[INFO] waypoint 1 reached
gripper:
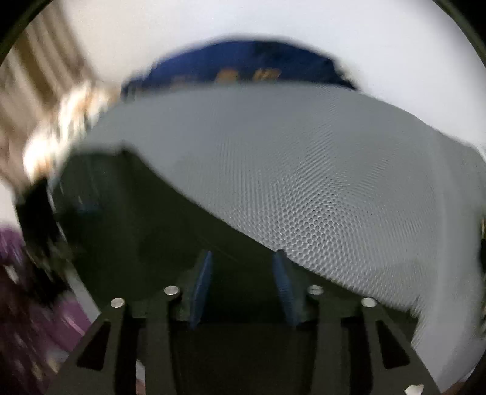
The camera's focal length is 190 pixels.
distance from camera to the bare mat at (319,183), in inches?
about 8.0 inches
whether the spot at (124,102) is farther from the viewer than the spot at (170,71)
yes
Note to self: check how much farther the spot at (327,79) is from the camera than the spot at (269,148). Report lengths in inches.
about 2.4 inches
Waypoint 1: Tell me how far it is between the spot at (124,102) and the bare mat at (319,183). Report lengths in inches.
about 32.1 inches
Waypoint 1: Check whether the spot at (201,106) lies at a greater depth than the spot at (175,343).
yes
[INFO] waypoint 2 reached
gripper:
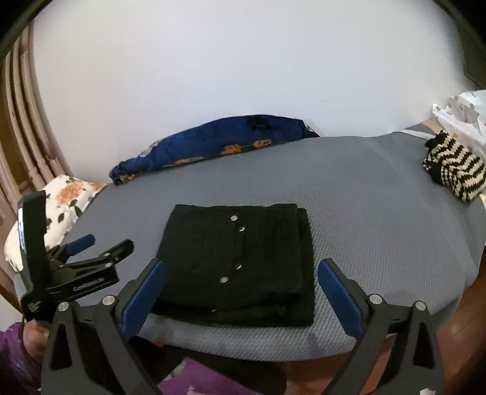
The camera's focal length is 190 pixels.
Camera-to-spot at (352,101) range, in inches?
about 20.5 inches
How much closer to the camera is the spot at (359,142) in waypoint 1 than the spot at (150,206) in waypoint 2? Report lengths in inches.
10.5 inches
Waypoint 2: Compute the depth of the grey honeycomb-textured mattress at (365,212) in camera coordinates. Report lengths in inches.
about 11.7 inches
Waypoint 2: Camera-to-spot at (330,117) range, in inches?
about 22.6 inches
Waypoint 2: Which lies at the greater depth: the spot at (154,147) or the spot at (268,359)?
the spot at (154,147)
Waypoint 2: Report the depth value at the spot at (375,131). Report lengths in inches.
about 22.2 inches
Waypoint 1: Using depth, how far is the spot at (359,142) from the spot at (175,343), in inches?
about 11.7 inches
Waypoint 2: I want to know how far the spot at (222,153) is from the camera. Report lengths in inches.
about 24.6 inches
